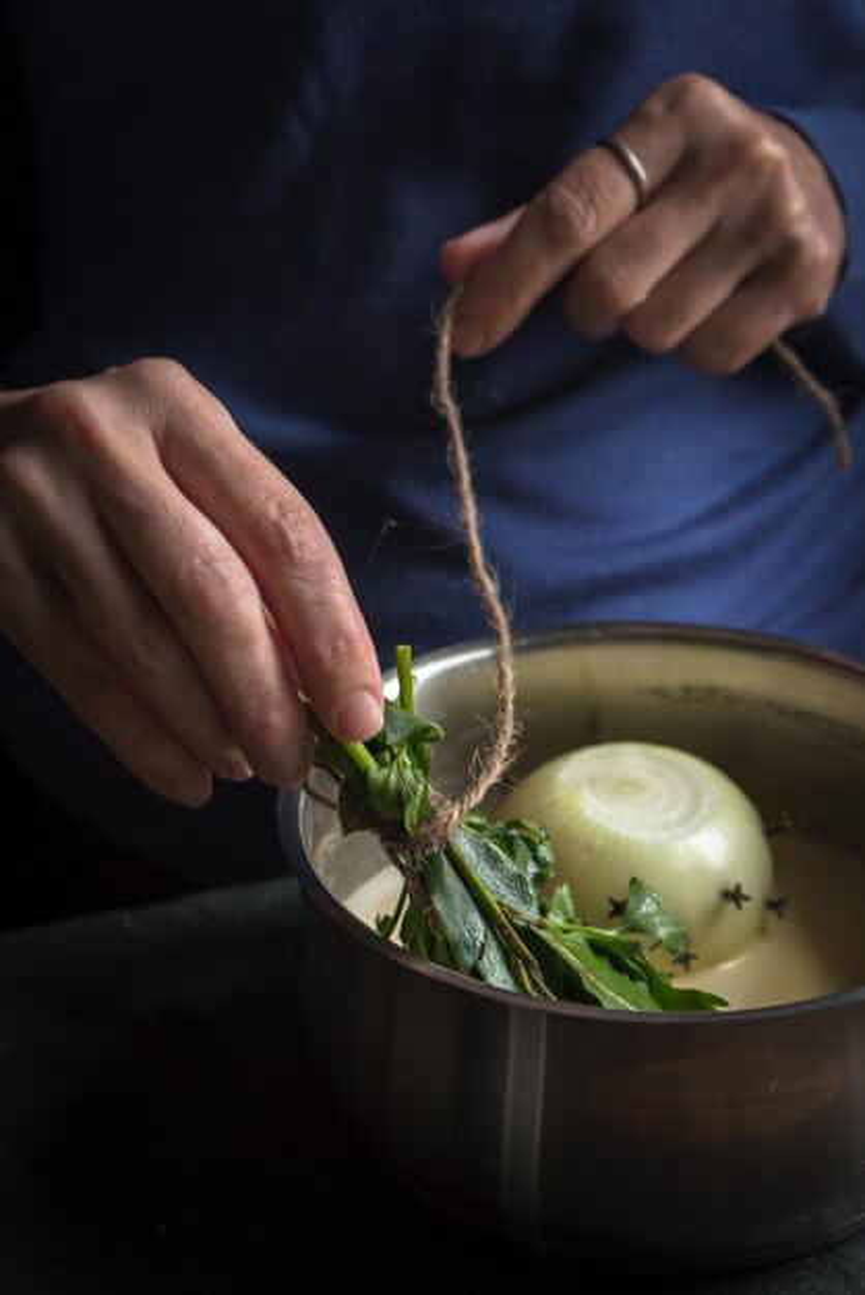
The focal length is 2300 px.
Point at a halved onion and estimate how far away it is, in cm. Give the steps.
Location: (652, 838)
Edge pixels: (532, 772), (764, 898)
Size in pixels = sqrt((764 - 532)^2 + (898 - 772)^2) = 264 px
True size: about 7.3 cm
Depth = focal length * true size / size in pixels = 2300 * 7.3 / 264 = 63.6 cm
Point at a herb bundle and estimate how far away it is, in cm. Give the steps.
Location: (493, 880)
Edge pixels: (311, 727), (712, 1008)
Size in pixels = sqrt((712 - 311)^2 + (1008 - 727)^2) = 490 px
True size: about 12.1 cm
Depth = focal length * true size / size in pixels = 2300 * 12.1 / 490 = 56.8 cm
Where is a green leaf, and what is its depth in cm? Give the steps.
Location: (599, 973)
Edge pixels: (539, 929), (659, 1010)
Size in pixels = sqrt((659 - 539)^2 + (1010 - 929)^2) = 145 px
True size: about 3.6 cm
Depth = focal length * true size / size in pixels = 2300 * 3.6 / 145 = 57.1 cm
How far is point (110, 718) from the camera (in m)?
0.586
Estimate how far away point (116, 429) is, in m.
0.572
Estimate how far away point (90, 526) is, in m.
0.571
